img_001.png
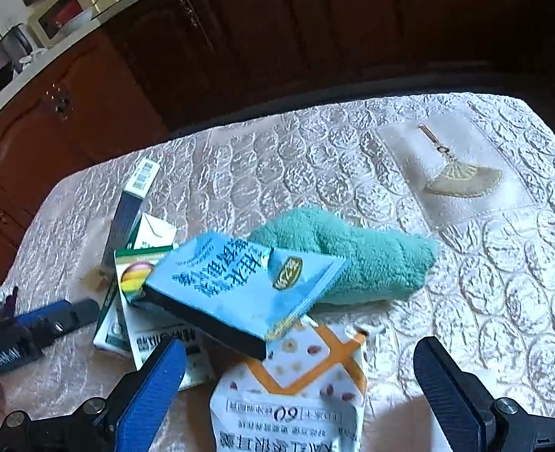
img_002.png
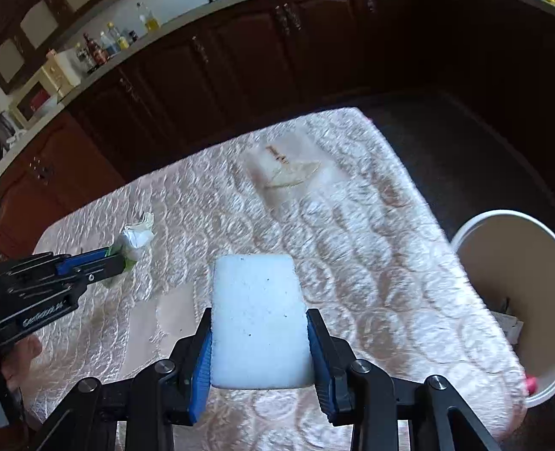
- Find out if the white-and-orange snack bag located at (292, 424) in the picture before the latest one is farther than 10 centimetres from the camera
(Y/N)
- Y
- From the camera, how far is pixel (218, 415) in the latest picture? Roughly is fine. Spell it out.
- fourteen centimetres
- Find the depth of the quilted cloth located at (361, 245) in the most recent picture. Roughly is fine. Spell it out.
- twenty-two centimetres
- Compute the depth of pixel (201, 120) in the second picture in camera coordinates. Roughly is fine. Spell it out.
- one hundred twenty-seven centimetres
